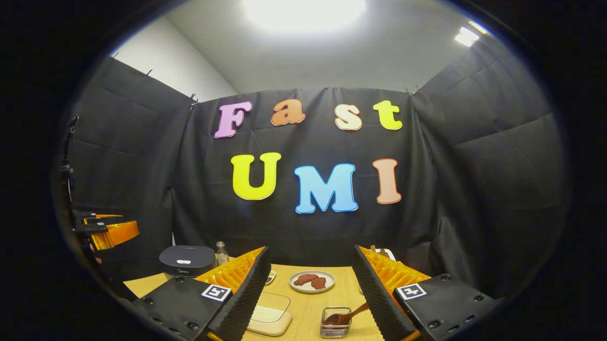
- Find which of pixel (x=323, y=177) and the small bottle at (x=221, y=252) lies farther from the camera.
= pixel (x=323, y=177)
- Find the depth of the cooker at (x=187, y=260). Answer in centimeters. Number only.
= 40.9
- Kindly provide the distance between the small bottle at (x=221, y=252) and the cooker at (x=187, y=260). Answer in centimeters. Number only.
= 24.1
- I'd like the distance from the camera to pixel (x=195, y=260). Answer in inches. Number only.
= 16.9
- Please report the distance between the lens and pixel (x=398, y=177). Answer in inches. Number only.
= 38.3
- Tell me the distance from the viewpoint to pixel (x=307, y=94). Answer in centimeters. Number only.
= 118.6
